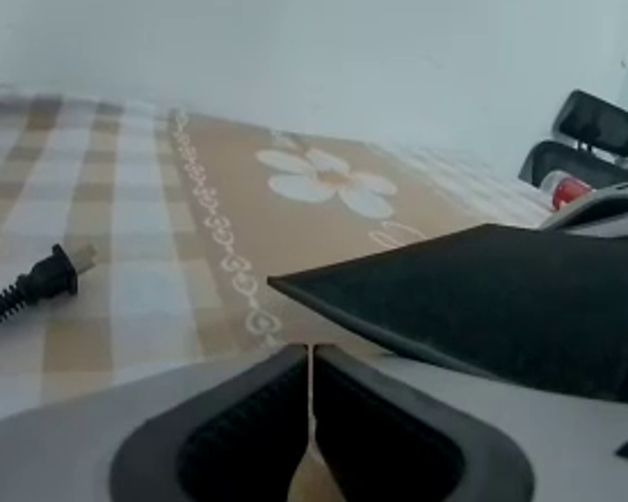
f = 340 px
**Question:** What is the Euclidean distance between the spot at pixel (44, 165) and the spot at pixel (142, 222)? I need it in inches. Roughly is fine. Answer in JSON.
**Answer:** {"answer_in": 5}

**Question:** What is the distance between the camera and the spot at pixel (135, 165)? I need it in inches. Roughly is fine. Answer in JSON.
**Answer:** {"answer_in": 12}

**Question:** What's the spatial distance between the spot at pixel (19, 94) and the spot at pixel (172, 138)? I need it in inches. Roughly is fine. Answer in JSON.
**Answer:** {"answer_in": 7}

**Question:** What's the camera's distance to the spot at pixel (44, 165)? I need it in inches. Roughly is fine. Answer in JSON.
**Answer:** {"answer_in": 10}

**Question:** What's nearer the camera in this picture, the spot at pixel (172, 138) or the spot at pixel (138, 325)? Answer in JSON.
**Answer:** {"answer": "spot at pixel (138, 325)"}

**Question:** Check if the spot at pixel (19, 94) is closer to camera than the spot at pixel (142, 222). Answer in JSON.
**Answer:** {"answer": false}

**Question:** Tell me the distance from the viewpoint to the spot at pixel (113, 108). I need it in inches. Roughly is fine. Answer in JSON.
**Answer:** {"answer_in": 14}

